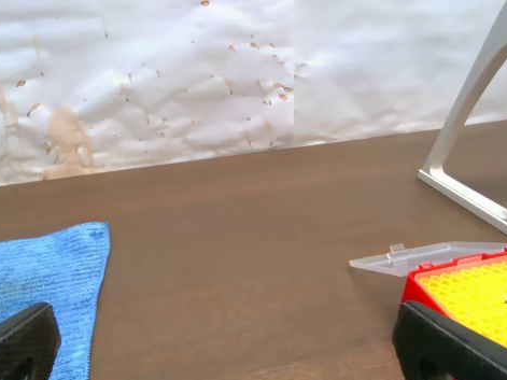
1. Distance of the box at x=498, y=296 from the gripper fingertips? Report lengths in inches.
10
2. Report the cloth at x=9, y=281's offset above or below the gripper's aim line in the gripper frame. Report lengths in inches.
7 down
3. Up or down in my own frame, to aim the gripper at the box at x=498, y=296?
down
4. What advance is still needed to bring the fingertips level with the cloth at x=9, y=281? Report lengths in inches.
8
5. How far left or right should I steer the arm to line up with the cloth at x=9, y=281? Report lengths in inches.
9 to the left
